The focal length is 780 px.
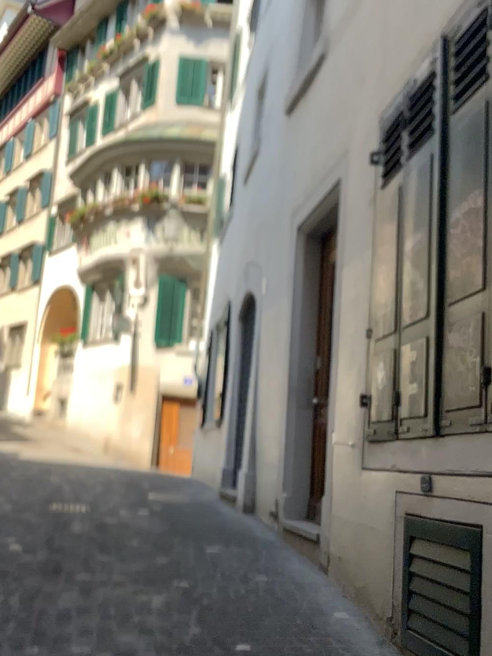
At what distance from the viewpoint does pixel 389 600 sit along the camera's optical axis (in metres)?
4.00

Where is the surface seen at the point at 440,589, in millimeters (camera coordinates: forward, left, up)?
(3444, -855, -1150)

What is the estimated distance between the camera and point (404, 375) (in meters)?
4.09

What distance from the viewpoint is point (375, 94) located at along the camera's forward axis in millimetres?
5030

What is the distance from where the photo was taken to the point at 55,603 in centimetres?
411

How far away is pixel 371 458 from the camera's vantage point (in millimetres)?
4489

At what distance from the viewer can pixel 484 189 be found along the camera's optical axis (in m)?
3.33

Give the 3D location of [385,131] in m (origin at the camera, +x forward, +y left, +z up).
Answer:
(4.74, -0.84, 1.18)

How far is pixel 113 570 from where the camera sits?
4.81 metres

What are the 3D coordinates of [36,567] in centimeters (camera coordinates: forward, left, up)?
(473, 129, -147)

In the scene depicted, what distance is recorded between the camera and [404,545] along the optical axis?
3917mm

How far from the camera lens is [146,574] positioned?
479 centimetres
